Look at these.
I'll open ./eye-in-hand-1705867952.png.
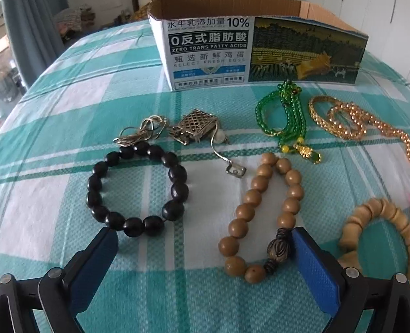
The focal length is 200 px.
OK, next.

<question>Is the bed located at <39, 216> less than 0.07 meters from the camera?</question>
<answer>No</answer>
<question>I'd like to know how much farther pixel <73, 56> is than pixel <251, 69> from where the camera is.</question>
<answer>That's about 0.143 meters.</answer>
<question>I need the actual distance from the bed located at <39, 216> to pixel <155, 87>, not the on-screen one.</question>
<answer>roughly 0.179 meters</answer>
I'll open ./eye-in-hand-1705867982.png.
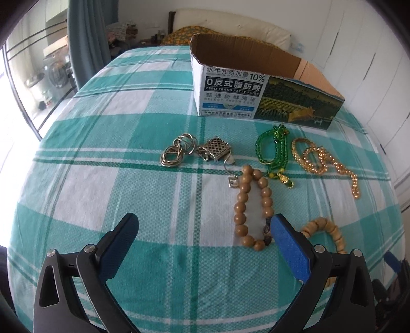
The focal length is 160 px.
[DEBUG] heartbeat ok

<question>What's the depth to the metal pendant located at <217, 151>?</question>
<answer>It's roughly 0.174 meters from the lens.</answer>
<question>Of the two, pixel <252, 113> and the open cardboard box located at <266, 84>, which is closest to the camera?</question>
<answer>The open cardboard box located at <266, 84> is closer.</answer>
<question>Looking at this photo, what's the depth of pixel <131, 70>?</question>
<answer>Depth: 0.317 meters.</answer>
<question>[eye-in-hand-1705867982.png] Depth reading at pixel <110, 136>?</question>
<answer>That's 0.188 meters.</answer>
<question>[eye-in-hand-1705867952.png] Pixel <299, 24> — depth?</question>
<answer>0.158 meters or so.</answer>
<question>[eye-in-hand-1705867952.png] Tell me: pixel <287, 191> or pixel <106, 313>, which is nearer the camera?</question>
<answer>It's pixel <106, 313>.</answer>
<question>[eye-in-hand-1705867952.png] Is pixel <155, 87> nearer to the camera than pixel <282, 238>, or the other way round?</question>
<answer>Pixel <282, 238> is nearer the lens.</answer>
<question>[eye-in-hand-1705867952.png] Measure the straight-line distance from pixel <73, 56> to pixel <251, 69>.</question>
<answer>They're about 0.405 meters apart.</answer>
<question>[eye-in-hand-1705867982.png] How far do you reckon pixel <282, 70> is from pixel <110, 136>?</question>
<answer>Close to 0.427 meters.</answer>
